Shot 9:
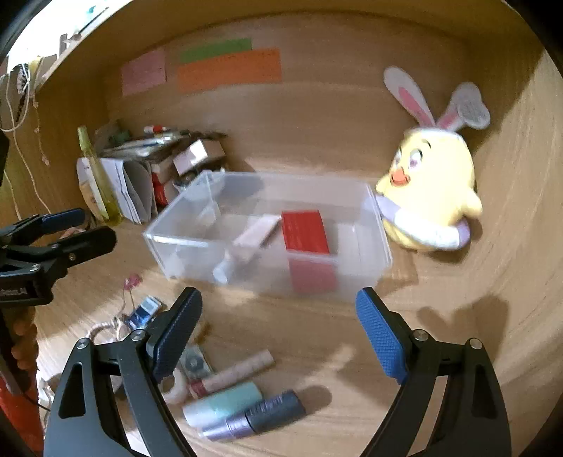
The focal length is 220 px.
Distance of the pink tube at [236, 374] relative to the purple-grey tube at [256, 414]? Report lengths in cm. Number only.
4.5
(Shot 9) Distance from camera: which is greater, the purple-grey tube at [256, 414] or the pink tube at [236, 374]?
pink tube
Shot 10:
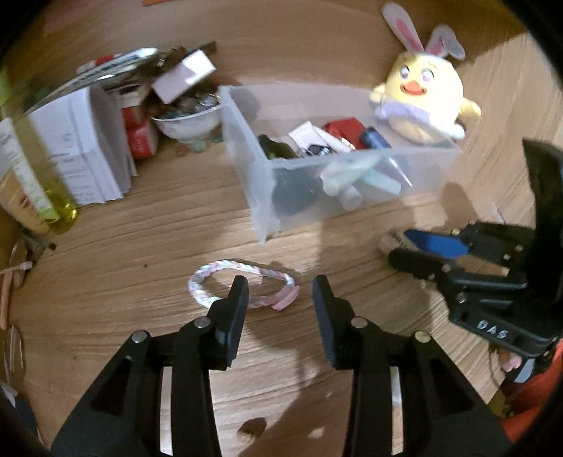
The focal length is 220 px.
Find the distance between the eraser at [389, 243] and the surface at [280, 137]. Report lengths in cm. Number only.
19.9
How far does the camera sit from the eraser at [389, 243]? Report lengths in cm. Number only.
15.6
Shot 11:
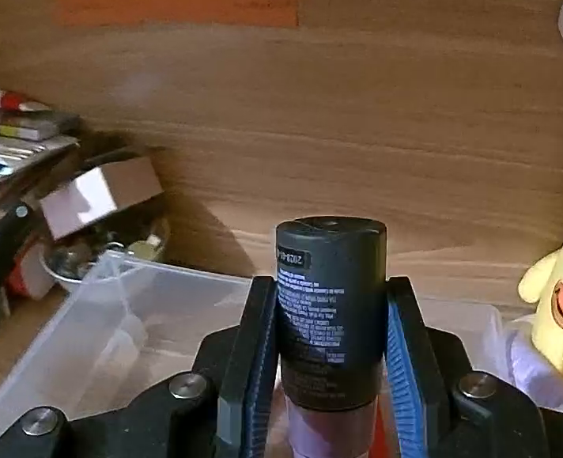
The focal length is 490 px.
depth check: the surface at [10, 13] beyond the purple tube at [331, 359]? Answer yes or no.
Yes.
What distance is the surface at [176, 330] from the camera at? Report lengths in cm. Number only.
34.3
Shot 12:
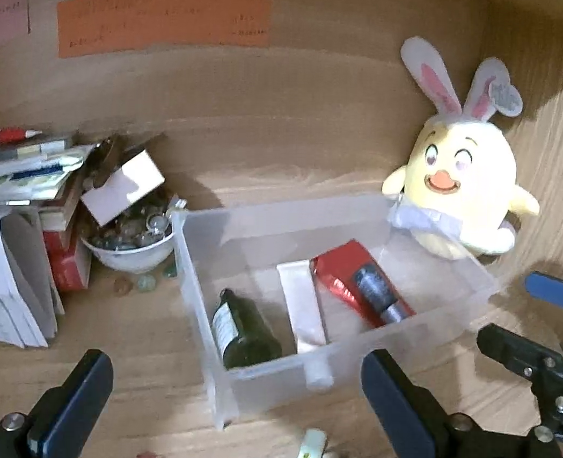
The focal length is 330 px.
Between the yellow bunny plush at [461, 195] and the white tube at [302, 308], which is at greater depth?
yellow bunny plush
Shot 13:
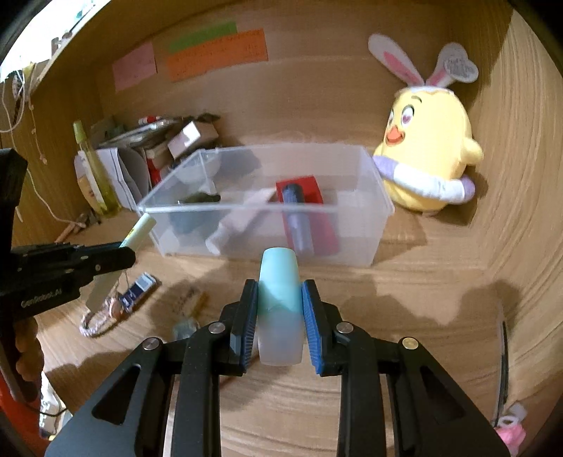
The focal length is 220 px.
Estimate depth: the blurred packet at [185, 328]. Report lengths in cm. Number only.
16.1
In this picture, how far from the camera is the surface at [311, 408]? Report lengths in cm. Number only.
11.5
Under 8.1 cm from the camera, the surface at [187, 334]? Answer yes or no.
No.
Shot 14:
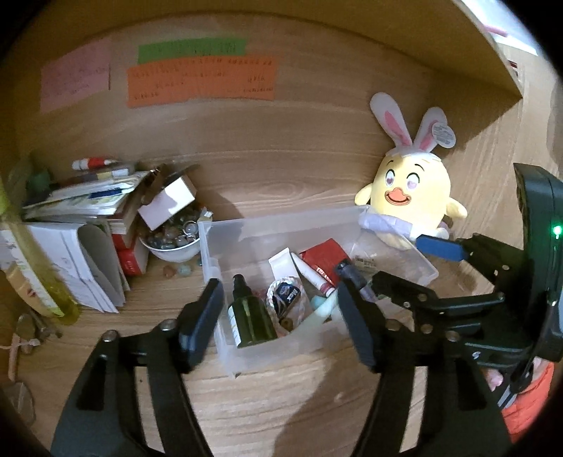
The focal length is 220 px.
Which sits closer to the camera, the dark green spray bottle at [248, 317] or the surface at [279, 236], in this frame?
dark green spray bottle at [248, 317]
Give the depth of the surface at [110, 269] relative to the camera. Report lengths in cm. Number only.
19.3
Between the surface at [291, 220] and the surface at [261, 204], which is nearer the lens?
surface at [291, 220]
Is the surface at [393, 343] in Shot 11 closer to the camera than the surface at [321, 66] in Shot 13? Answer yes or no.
Yes.
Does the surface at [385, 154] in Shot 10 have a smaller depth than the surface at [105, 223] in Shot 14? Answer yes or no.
Yes.
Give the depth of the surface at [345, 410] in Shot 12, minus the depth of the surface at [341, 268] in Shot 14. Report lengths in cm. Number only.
-3.6
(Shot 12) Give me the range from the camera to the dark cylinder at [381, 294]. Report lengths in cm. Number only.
27.8
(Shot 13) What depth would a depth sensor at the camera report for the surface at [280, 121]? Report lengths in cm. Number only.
35.3
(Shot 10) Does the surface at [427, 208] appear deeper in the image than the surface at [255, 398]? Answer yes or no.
Yes.
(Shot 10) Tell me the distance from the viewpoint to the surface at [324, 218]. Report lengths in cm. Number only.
19.1
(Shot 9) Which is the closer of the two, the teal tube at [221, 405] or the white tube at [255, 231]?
teal tube
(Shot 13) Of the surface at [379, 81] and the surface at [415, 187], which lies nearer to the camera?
surface at [415, 187]
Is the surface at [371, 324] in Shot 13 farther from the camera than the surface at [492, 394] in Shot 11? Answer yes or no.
Yes.
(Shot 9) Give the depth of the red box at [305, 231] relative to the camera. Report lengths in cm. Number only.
28.9
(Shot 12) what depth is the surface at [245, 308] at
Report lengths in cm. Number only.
23.9
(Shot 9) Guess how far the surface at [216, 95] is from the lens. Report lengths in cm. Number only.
33.0
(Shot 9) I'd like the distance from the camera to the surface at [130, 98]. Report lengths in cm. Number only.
34.7
